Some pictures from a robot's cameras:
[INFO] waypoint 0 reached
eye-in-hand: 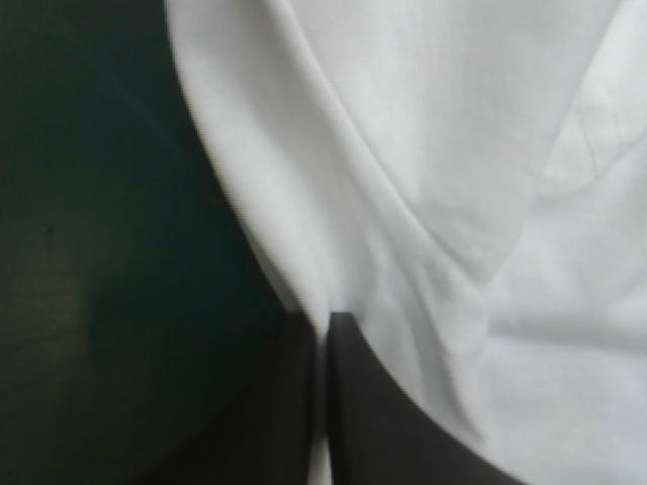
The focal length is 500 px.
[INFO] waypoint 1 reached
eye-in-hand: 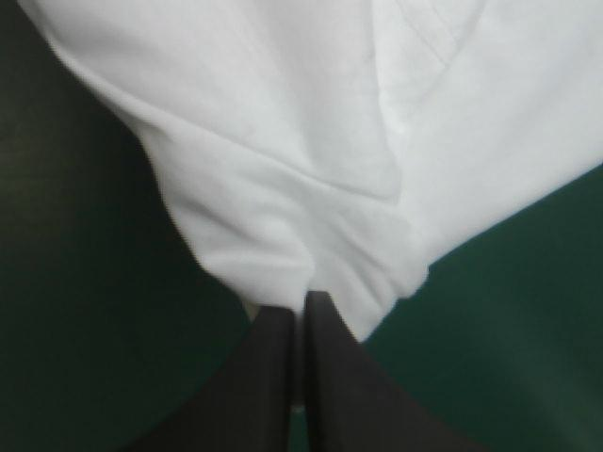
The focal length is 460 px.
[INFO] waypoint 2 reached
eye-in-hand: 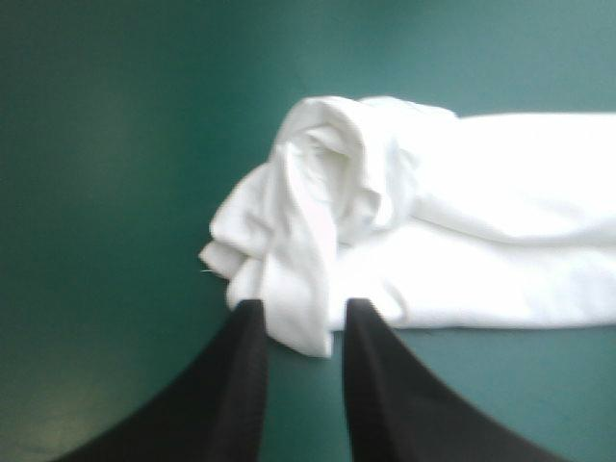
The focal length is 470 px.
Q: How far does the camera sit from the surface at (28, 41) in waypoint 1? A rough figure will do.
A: Roughly 12 cm.
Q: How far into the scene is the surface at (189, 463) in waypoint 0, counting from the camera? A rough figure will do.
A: It's 6 cm away.
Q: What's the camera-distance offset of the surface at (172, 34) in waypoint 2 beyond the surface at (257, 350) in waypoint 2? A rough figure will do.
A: The surface at (172, 34) in waypoint 2 is farther by 25 cm.
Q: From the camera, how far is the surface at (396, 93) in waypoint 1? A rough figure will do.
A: About 13 cm.
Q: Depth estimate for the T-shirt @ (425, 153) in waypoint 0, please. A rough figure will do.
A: Around 12 cm.
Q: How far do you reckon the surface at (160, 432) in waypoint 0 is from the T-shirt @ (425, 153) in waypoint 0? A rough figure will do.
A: I'd say 9 cm.
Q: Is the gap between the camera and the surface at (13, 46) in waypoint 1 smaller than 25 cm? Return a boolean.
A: True
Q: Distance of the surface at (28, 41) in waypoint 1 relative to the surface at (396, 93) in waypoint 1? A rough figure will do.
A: About 10 cm apart.
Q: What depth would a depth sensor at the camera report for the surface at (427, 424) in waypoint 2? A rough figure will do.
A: Close to 7 cm.
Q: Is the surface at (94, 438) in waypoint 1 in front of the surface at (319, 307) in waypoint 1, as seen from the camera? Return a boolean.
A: False
